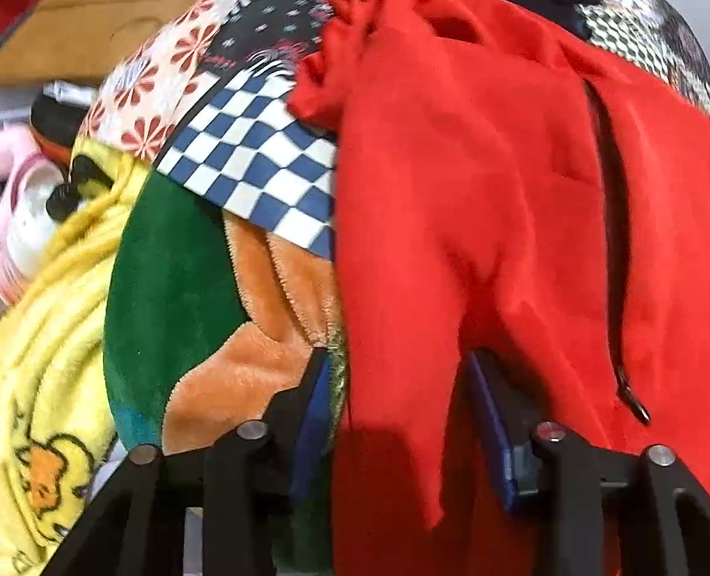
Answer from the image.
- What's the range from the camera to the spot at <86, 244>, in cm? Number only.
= 19.2
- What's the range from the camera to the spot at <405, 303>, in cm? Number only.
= 12.0
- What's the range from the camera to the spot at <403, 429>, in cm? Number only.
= 10.8
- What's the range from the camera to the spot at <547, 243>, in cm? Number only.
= 12.1
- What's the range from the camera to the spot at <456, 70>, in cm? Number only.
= 14.7
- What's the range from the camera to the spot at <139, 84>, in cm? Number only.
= 21.6
